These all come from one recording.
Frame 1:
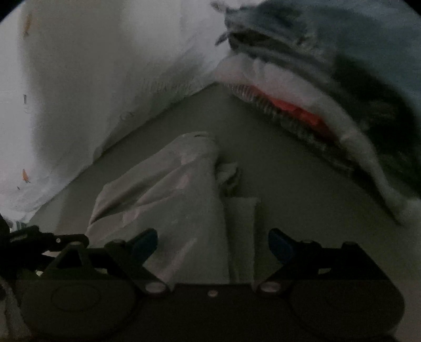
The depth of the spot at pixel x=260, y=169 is 9.8 inches.
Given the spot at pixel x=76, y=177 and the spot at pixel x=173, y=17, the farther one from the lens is the spot at pixel x=76, y=177.
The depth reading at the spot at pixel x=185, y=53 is 13.0 inches.
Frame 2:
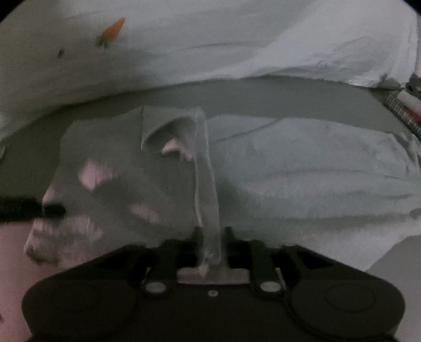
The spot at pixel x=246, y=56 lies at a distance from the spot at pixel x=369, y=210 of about 13.2 inches.
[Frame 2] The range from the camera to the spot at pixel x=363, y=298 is 1.5 inches.
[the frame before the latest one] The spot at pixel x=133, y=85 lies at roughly 14.2 inches from the camera.
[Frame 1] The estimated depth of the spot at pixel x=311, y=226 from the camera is 7.0 inches.
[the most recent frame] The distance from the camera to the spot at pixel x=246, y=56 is 12.5 inches.
